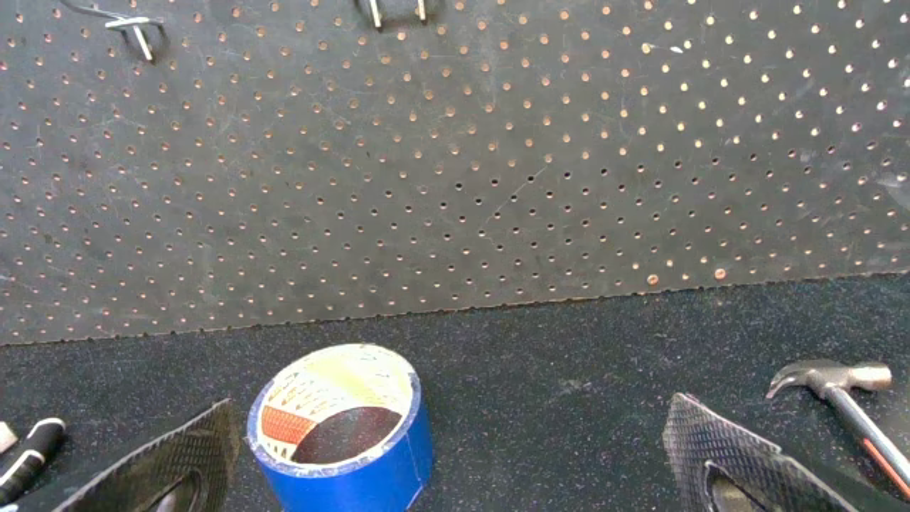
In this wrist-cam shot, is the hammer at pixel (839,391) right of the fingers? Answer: yes
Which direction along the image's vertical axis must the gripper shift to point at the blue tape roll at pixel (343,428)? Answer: down
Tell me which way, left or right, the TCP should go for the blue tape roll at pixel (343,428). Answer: left
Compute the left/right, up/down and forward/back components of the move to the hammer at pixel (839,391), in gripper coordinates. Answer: 211 millimetres right, 110 millimetres down, 121 millimetres forward
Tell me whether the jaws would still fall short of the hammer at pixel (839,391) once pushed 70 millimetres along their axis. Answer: yes
